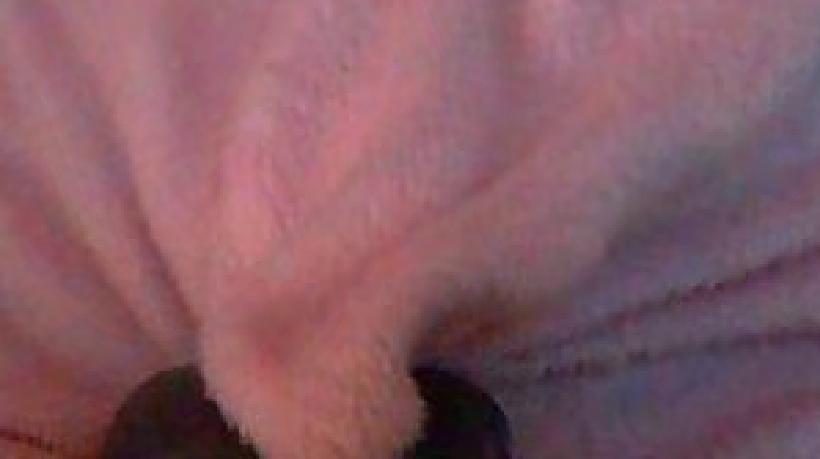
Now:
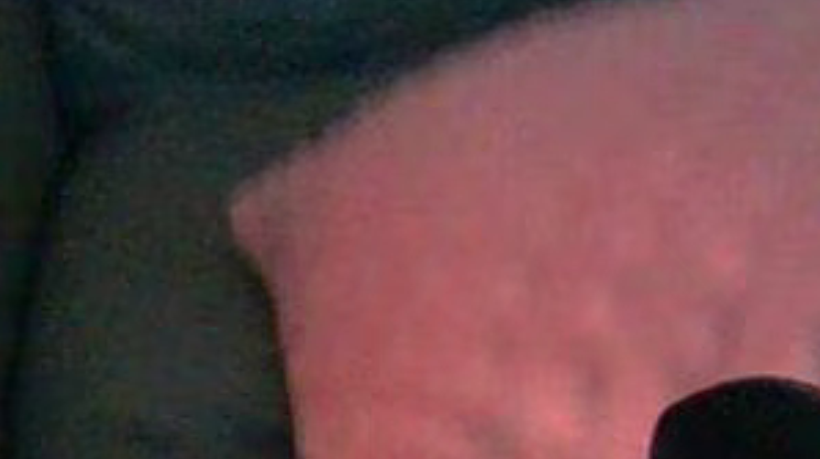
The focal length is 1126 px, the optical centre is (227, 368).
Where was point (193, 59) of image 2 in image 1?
out of view
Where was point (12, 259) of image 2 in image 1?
out of view
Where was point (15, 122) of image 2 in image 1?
out of view
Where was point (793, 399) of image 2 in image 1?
on the gripper
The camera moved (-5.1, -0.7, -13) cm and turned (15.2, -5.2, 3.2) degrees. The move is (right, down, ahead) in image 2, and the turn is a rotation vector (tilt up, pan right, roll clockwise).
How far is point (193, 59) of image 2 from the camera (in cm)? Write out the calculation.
Same point in image 1: out of view, so can't triangulate
Depth by eye: about 55.0 cm
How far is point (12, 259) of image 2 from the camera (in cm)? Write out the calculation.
Same point in image 1: out of view, so can't triangulate
Depth by eye: about 45.7 cm
